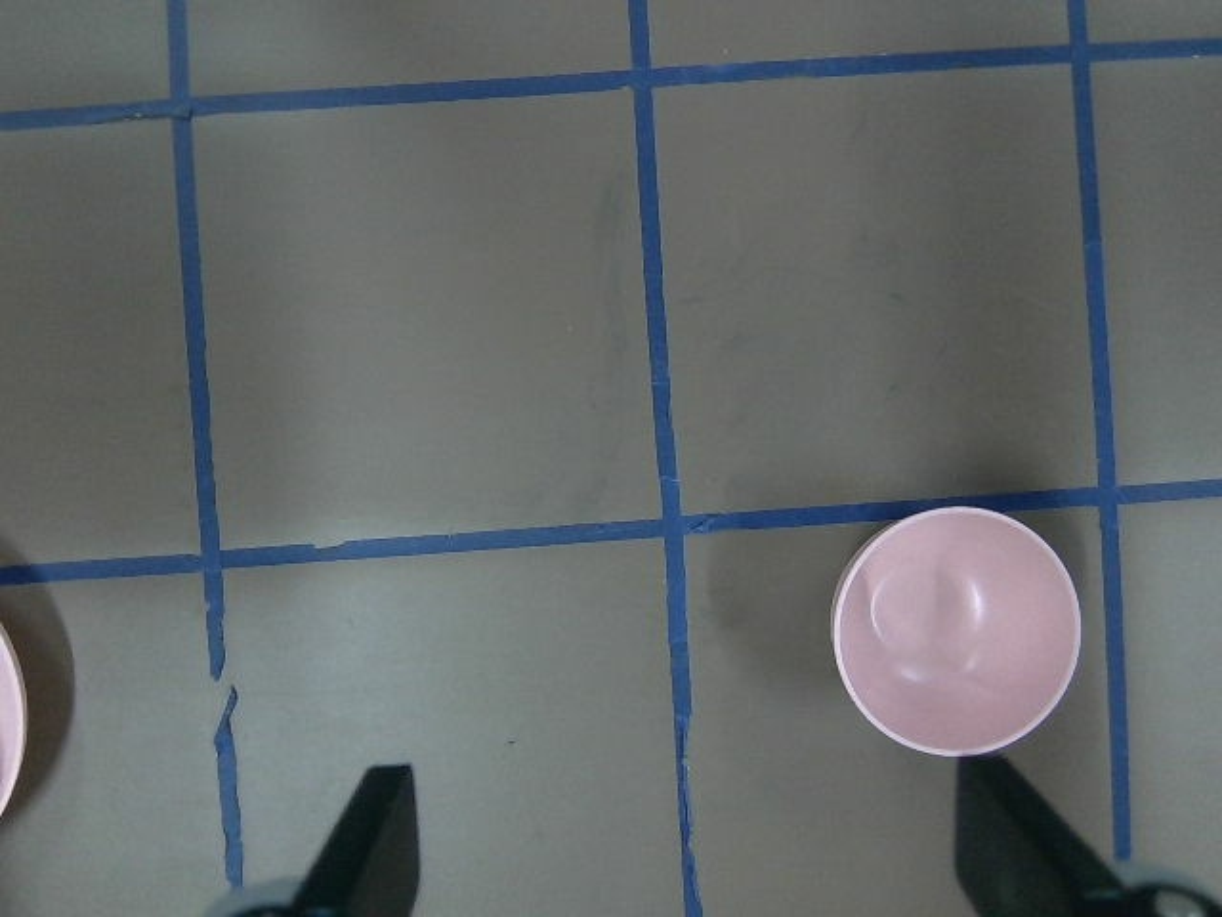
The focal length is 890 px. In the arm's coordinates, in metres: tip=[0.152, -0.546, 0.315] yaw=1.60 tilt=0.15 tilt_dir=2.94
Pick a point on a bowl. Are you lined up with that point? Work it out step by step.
Bowl: at (957, 621)
Spot straight below the gripper: (625, 593)
Offset right in the image ≈ 0.175 m
Offset up in the image ≈ -0.018 m
Image right, in the arm's axes = (cos(yaw), sin(yaw)) = (cos(1.60), sin(1.60)) = (-0.029, 1.000)
Image up, in the arm's axes = (-sin(yaw), cos(yaw)) = (-1.000, -0.029)
Move = offset right × image right + offset up × image up = 0.175 × (-0.029, 1.000) + (-0.018) × (-1.000, -0.029) = (0.013, 0.176) m
Target = tip + move = (0.152, -0.546) + (0.013, 0.176) = (0.165, -0.370) m
Distance to move = √(0.013² + 0.176²) = 0.176 m
Lined up (within 0.02 m)? 0.176 ≥ 0.02, so no
